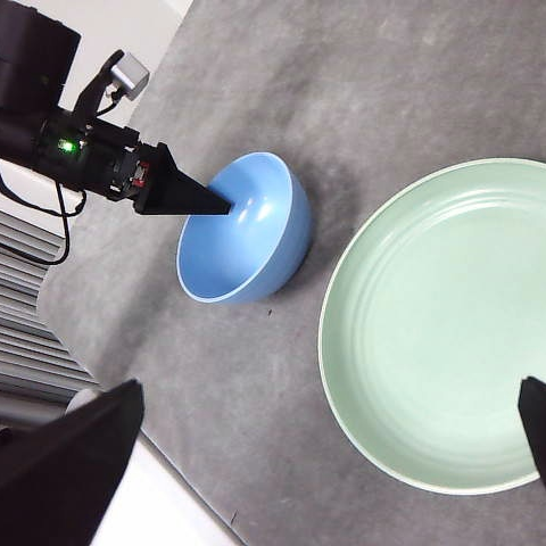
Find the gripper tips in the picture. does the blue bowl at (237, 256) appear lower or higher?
higher

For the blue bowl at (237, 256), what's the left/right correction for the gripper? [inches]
3.5 left

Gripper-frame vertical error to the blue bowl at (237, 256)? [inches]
3.5 down

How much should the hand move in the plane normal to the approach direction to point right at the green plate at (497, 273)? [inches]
4.0 right and 1.7 down

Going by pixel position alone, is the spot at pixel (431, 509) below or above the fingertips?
below

